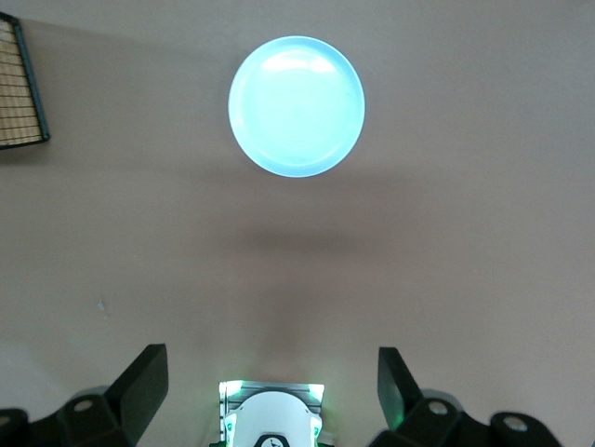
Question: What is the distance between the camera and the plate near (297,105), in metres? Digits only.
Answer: 0.506

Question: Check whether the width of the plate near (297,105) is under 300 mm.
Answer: Yes.

